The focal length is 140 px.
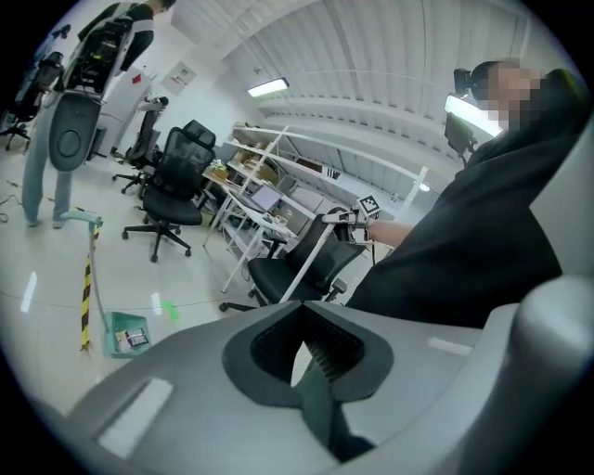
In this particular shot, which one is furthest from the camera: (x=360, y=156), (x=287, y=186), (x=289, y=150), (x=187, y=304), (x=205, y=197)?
(x=287, y=186)

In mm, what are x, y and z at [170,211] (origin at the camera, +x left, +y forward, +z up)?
(952, 813, 172)

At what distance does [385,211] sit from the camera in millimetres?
1120

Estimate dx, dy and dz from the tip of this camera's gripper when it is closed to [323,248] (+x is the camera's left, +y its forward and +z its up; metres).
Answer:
(-0.203, 1.084, -0.059)

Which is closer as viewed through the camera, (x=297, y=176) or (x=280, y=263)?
(x=280, y=263)

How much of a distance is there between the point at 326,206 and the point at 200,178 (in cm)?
260.3

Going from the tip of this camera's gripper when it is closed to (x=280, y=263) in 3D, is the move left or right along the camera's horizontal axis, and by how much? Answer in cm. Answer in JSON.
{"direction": "left", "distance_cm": 16.3}

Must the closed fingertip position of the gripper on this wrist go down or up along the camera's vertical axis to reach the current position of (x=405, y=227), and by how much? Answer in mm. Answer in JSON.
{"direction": "up", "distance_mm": 76}

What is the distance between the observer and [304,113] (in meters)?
2.63

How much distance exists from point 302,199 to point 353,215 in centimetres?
321.3

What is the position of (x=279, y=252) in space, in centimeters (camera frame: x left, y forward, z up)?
(19.8, 142.5, -18.2)

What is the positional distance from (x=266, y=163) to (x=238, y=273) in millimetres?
1812

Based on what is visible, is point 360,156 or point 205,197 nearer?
point 205,197

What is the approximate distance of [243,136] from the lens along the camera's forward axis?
2.94 metres

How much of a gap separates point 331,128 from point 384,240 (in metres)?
2.80

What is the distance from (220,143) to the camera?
2.79 meters

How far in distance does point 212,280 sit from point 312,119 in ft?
11.43

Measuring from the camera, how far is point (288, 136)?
201.0 centimetres

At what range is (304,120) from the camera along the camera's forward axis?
2.64 m

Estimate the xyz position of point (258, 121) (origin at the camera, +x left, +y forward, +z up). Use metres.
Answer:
(1.149, 3.243, 3.216)

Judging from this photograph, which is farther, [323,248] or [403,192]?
[403,192]

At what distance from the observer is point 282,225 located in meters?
1.32

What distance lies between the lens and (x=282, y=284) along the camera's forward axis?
894mm

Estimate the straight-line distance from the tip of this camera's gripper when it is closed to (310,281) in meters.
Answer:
1.10

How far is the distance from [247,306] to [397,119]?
300.3 centimetres

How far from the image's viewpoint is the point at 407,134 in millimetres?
1570

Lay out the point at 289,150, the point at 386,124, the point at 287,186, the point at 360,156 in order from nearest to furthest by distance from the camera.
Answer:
the point at 360,156
the point at 386,124
the point at 289,150
the point at 287,186
